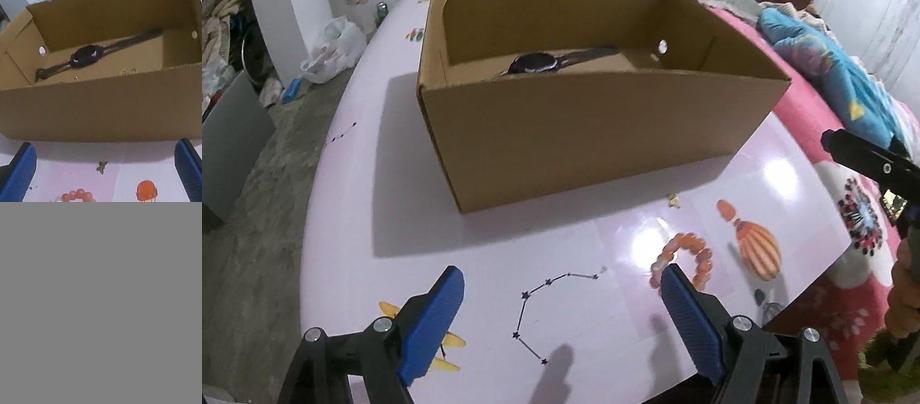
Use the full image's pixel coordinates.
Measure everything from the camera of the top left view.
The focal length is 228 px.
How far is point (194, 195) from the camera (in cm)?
8.6
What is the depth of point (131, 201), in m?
0.208
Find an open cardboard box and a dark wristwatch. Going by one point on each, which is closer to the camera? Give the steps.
Open cardboard box: pixel (106, 109), depth: about 20.9 cm
Dark wristwatch: pixel (86, 57), depth: about 37.7 cm
Comparison: 20.9 < 37.7
Closer to the camera: open cardboard box
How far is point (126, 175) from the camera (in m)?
0.230
